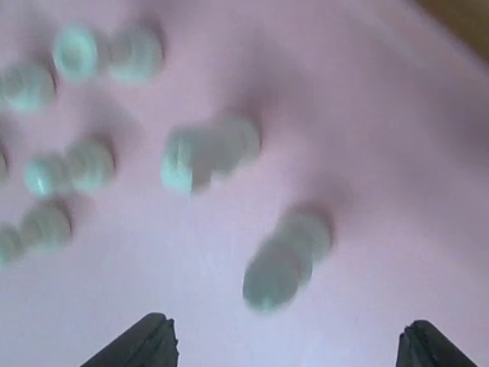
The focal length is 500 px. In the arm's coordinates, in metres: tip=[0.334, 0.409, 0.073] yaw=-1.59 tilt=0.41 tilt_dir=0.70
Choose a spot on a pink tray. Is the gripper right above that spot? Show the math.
Pink tray: pixel (481, 226)
Where the gripper would land: (342, 259)
Error right in the image ≈ 0.037 m
Error up in the image ≈ 0.013 m
Image right, in the arm's axes = (cos(yaw), sin(yaw)) = (cos(-1.59), sin(-1.59)) = (-0.019, -1.000)
Image up, in the arm's axes = (-sin(yaw), cos(yaw)) = (1.000, -0.019)
Move = error right × image right + error up × image up = 0.037 × (-0.019, -1.000) + 0.013 × (1.000, -0.019) = (0.012, -0.037) m
New position = tip + move = (0.334, 0.409) + (0.012, -0.037) = (0.346, 0.372) m
Distance to move = √(0.012² + (-0.037)²) = 0.039 m
Lined up (within 0.02 m)? 0.039 ≥ 0.02, so no
